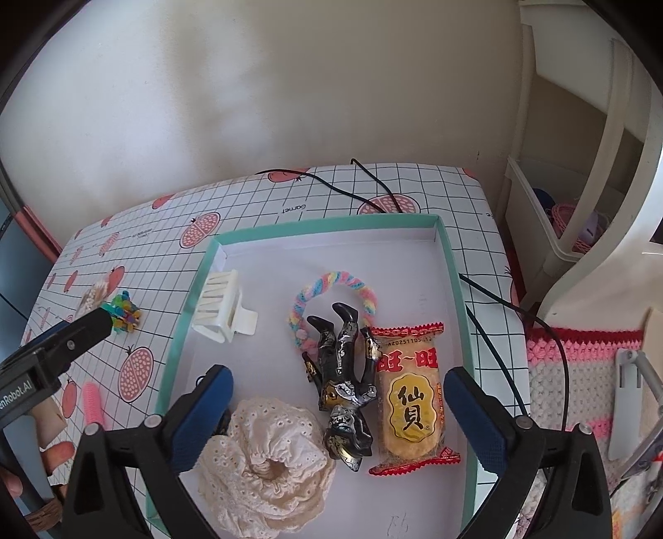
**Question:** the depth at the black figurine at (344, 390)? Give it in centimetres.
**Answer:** Its depth is about 14.0 centimetres.

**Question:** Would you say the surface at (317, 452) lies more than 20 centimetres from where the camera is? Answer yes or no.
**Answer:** No

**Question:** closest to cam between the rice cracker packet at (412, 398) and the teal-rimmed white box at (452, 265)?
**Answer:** It's the rice cracker packet.

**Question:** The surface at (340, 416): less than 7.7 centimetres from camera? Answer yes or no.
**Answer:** No

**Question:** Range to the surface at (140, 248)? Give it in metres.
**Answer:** The surface at (140, 248) sits about 0.332 metres away.

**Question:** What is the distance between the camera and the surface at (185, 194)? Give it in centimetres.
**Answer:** Roughly 39.0 centimetres.

